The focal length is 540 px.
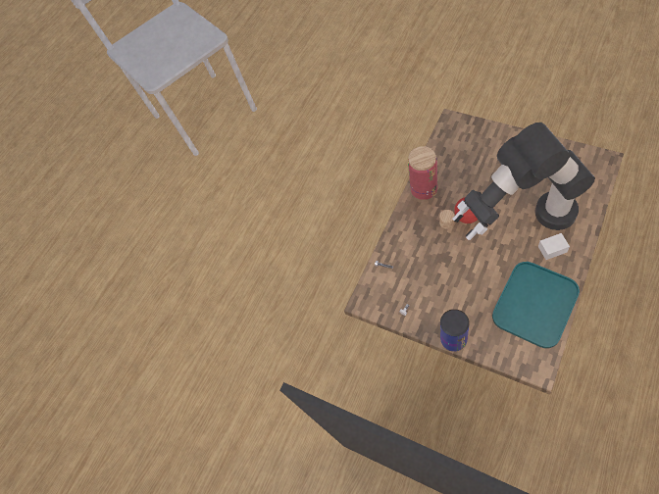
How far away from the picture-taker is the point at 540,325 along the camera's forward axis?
1.278 m

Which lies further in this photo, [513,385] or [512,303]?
[513,385]

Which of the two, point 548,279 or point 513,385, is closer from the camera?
point 548,279

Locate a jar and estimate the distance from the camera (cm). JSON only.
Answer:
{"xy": [423, 172], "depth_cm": 139.7}

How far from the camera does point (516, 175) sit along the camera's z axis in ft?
3.701

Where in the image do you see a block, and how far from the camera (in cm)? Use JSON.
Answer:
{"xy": [553, 246], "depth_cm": 133.8}

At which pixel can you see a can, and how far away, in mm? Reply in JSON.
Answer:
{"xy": [454, 329], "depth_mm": 1194}

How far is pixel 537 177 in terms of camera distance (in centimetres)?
111.1

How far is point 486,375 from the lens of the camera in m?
1.967

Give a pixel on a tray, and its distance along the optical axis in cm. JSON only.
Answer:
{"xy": [535, 304], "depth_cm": 130.5}

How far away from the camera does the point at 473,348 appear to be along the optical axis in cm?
128.8

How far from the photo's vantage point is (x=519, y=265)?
1.357 meters

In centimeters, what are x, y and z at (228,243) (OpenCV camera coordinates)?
(-45.9, -1.6, 246.8)

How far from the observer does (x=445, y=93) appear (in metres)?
2.653

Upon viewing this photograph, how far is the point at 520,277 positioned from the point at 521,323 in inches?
4.93

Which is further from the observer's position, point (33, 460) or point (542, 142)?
point (33, 460)

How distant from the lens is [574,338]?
1.968 m

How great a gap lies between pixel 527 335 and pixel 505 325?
56 millimetres

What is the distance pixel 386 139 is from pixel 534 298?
1447mm

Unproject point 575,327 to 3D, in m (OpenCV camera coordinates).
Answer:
(0.939, 0.310, 1.986)

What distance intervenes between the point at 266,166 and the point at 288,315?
0.800m
